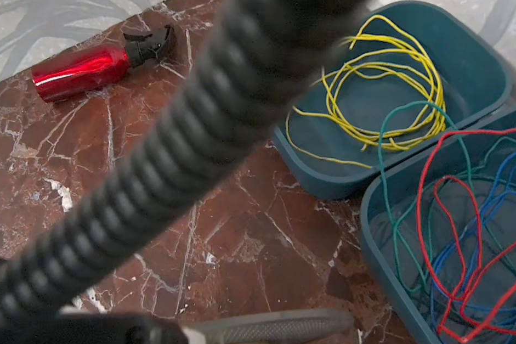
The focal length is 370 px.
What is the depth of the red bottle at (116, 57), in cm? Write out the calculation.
Physical size ~ 18.3 cm
Opposite edges: (34, 85), (173, 39)
Size in the image = sqrt((173 - 34)**2 + (85 - 39)**2) = 146 px
Depth = focal length * physical size / size in the image = 370 * 18.3 / 146 = 46.4 cm
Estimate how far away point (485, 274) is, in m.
0.343
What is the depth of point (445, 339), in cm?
31.7
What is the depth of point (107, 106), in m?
0.488
